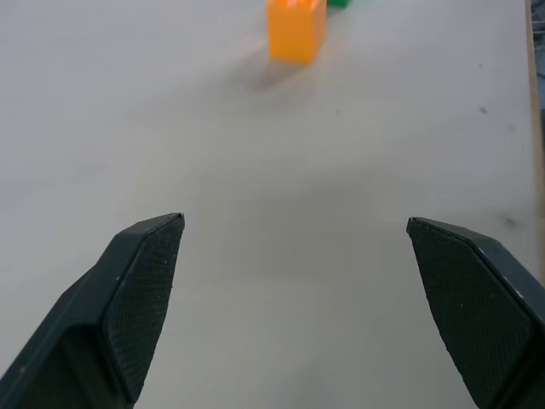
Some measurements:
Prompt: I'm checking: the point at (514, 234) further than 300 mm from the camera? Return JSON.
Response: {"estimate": false}

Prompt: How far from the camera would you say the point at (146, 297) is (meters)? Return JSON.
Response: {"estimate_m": 0.073}

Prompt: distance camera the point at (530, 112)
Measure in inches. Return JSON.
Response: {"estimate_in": 7.3}

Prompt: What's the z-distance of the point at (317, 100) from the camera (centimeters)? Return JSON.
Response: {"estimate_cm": 21.1}

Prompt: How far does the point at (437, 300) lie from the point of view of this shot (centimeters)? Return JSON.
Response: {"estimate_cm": 8.5}

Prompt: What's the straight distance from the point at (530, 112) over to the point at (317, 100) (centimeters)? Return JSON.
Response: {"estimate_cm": 11.9}

